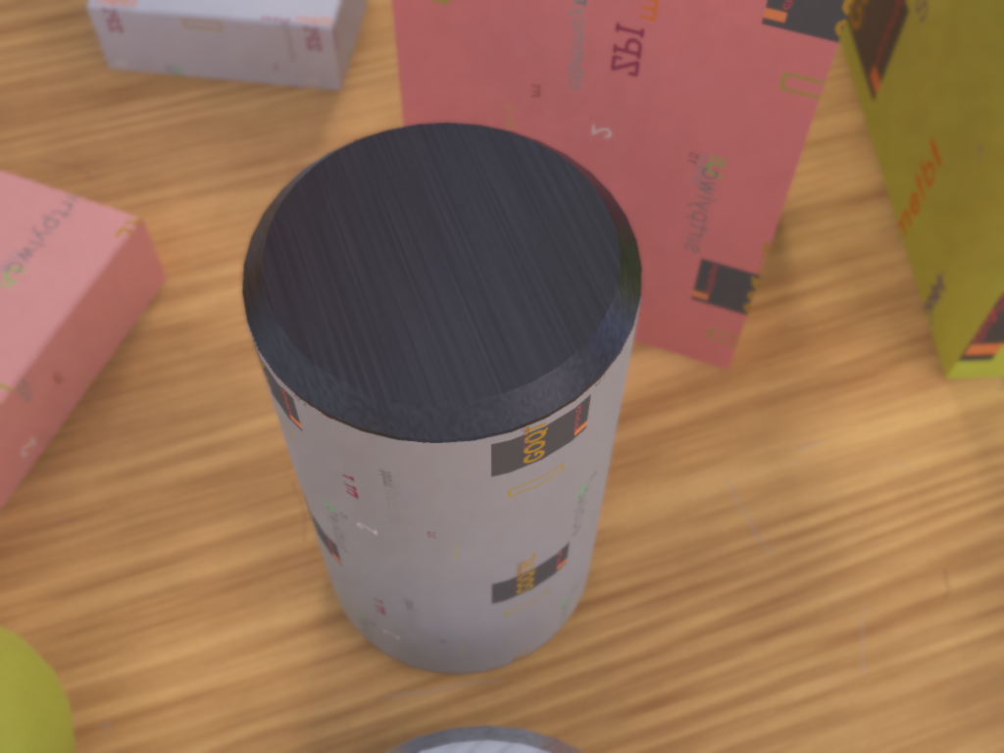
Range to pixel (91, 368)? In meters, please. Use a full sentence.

The estimated depth of pixel (91, 368) from the camera is 0.304 m.

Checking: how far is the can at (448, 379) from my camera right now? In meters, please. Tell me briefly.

The can at (448, 379) is at a depth of 0.164 m.

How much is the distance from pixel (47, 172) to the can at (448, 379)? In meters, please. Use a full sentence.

Measured in 3D, the distance from pixel (47, 172) to the can at (448, 379) is 0.240 m.

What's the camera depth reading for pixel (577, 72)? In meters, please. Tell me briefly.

The photo places pixel (577, 72) at a depth of 0.241 m.

